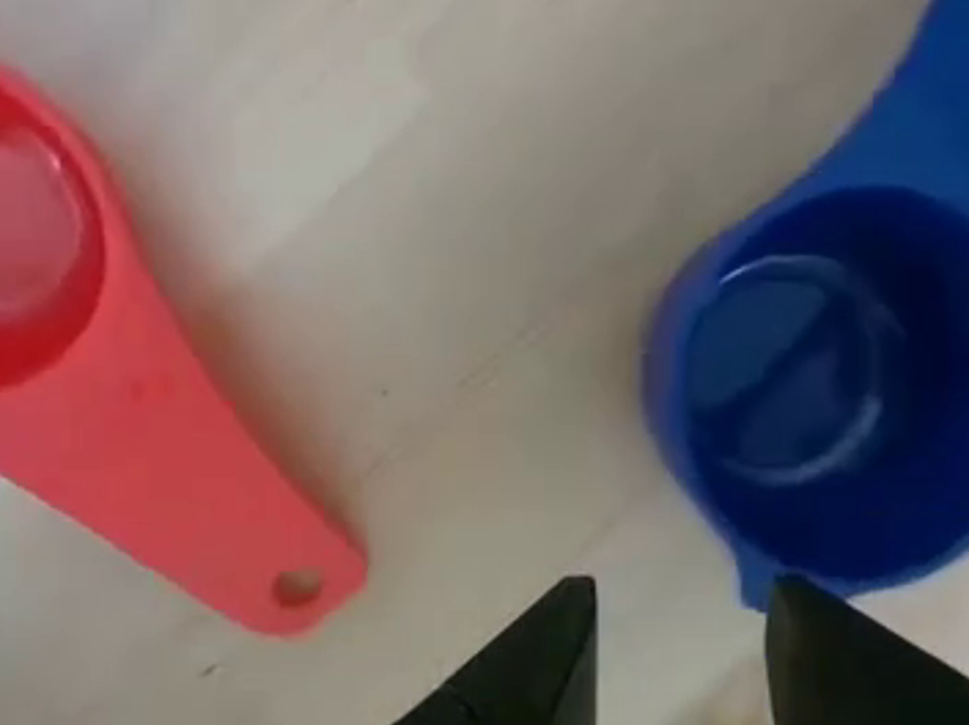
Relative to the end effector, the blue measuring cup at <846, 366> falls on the right.
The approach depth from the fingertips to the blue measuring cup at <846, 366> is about 10.3 cm.
